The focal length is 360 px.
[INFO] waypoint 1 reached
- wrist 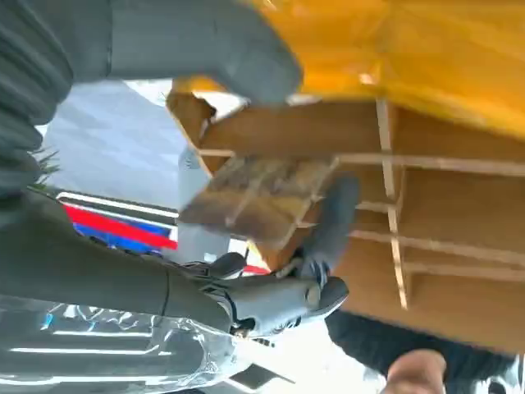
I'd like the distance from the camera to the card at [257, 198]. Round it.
That's 14 cm.
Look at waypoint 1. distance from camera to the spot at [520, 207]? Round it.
Approximately 15 cm.
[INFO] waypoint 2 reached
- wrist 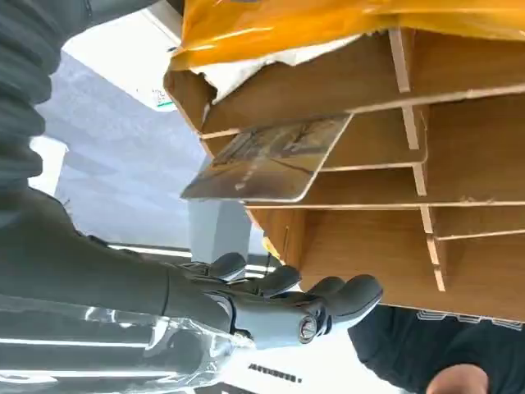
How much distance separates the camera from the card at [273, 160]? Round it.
Depth: 13 cm.
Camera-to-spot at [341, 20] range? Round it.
Depth: 12 cm.
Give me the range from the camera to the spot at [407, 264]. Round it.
The depth is 22 cm.
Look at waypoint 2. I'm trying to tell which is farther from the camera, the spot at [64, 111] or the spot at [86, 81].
It would be the spot at [64, 111].
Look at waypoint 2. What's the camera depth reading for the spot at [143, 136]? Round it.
Somewhere near 225 cm.
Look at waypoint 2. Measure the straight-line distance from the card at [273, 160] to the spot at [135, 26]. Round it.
12 cm
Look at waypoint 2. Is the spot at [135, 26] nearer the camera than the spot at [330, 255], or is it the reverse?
That would be the spot at [135, 26].
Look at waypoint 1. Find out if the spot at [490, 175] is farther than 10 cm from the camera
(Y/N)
Y.
